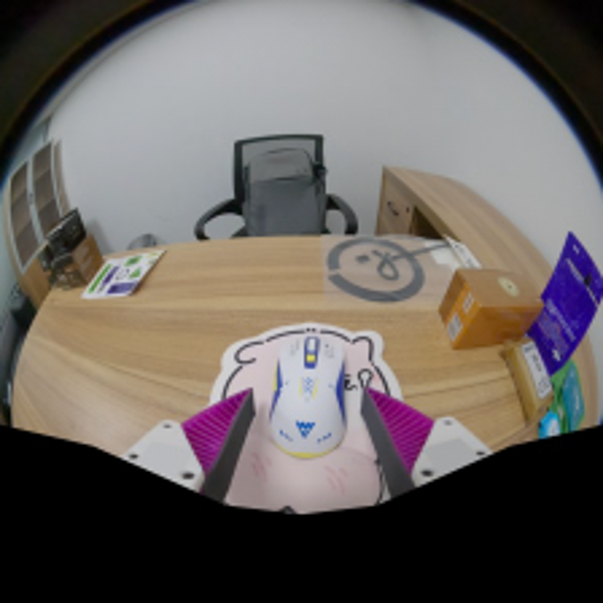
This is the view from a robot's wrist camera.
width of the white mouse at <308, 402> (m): 0.055
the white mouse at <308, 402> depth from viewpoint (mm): 171
